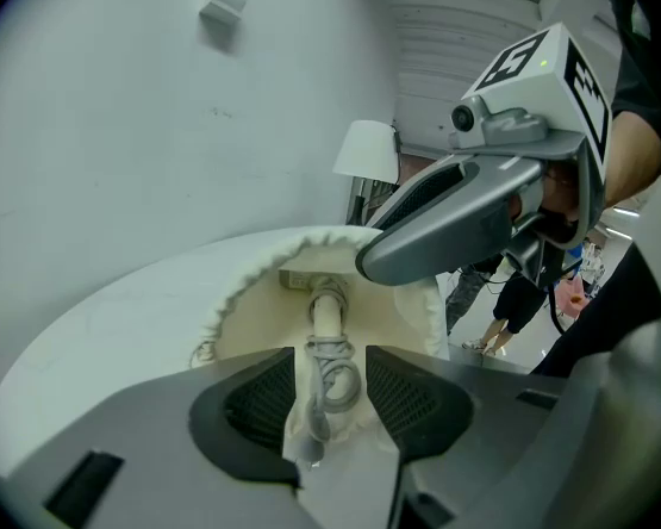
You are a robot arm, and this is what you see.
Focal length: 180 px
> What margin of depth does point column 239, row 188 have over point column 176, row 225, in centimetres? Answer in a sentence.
From the viewpoint, point column 239, row 188 is farther than point column 176, row 225 by approximately 11.6 centimetres.
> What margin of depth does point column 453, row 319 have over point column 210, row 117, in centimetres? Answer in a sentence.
From the viewpoint, point column 453, row 319 is farther than point column 210, row 117 by approximately 100.2 centimetres.
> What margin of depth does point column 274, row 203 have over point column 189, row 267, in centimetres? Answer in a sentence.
From the viewpoint, point column 274, row 203 is farther than point column 189, row 267 by approximately 26.4 centimetres.
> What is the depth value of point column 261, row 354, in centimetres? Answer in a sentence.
The z-distance from the camera to point column 261, row 354 is 8.7 centimetres.
